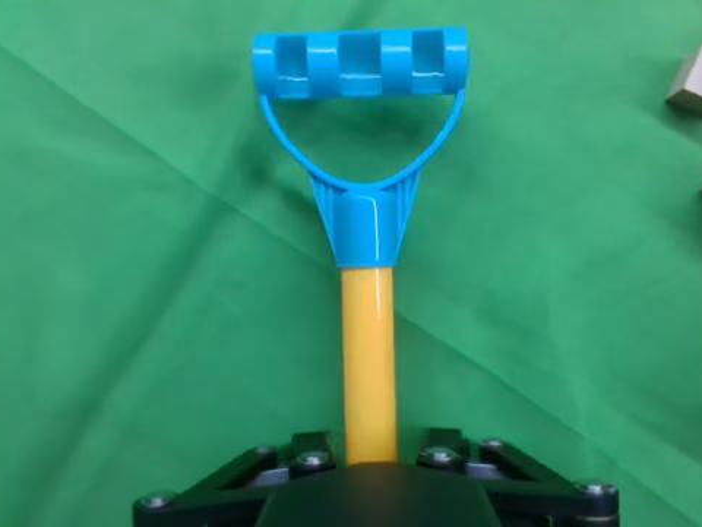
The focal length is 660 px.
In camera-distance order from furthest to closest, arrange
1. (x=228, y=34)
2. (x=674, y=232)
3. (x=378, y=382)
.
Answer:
(x=228, y=34) → (x=674, y=232) → (x=378, y=382)

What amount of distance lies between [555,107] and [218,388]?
0.18m

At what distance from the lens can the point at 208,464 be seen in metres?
0.28

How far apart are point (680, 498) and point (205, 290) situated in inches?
8.17

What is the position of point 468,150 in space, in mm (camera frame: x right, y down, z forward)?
(48, -46, 265)

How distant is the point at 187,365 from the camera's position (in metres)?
0.28

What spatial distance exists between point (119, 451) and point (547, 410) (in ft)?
0.58

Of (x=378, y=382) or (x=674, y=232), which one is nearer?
(x=378, y=382)

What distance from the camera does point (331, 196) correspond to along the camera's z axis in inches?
7.74

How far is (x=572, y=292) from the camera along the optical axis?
260mm

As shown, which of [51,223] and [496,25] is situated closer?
[496,25]

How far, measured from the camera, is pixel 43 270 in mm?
285

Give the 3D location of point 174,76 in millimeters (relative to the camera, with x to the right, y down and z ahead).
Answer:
(-73, -77, 279)

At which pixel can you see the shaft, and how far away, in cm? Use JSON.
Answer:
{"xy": [370, 344], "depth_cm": 19.2}

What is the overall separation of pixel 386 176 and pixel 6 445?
195mm

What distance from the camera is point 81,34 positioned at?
0.929ft

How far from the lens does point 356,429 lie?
0.19 m

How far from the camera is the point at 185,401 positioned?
10.95 inches
